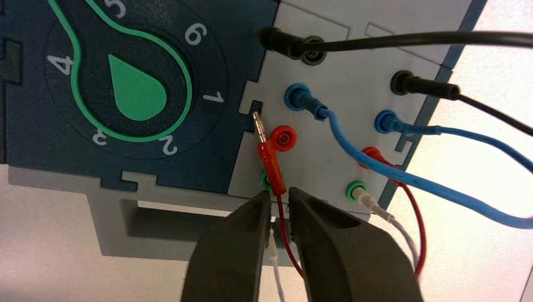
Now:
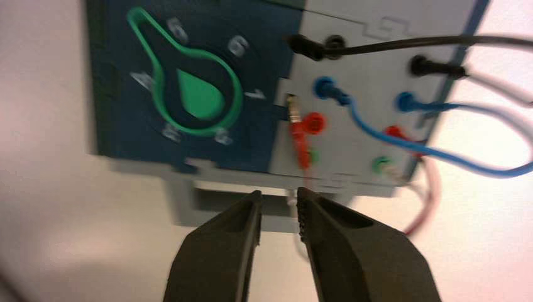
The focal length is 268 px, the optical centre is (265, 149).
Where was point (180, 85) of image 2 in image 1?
[112, 76]
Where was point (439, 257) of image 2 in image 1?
hidden
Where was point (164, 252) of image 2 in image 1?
[100, 279]
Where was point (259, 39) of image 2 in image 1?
[224, 30]
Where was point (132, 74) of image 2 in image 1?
[50, 58]
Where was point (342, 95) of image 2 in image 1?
[320, 107]
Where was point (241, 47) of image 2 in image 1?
[200, 37]
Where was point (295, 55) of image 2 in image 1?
[267, 54]
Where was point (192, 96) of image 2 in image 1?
[127, 92]
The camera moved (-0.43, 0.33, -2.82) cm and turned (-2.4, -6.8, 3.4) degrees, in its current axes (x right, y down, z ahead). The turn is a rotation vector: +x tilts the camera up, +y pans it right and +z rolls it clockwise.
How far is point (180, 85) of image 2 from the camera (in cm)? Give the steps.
Match in image 1: (112, 76)
Lens distortion: small
Corrected for the turn = (112, 76) rotated by (2.4, 6.8, -3.4) degrees = (146, 76)
Disparity in x = 146 − 180 = -34 px
Pixels from centre = 146 − 265 = -119 px
Depth = (focal length × move right − pixels from centre × move ahead) / disparity = (268 × (-0.43) − (-119) × (-2.82)) / (-34) = (-115.24 − 335.58) / (-34) = -450.82 / (-34) = 13.3 cm
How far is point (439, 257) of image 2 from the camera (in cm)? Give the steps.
Match in image 1: hidden, so can't triangulate
Depth ≈ 36.1 cm
